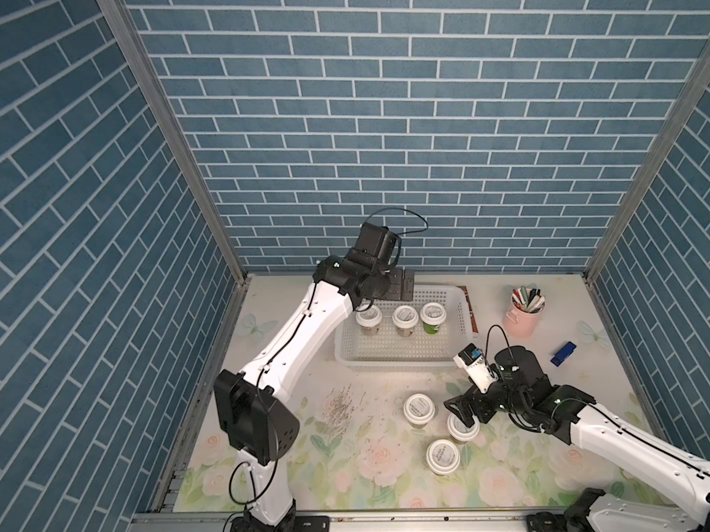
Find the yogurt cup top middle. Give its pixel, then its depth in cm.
(418, 410), 86.3 cm
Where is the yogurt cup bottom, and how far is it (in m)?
(443, 456), 0.793 m
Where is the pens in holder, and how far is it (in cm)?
(529, 300), 103.9 cm
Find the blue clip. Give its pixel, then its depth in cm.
(569, 347), 103.5 cm
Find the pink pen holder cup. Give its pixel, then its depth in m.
(520, 321), 1.014 m
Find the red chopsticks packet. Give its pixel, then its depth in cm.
(474, 322), 109.7 cm
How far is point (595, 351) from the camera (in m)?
1.051
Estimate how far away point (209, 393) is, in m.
0.978
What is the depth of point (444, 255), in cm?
121.9
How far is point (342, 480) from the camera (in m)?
0.824
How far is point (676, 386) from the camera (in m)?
0.893
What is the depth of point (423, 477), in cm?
82.8
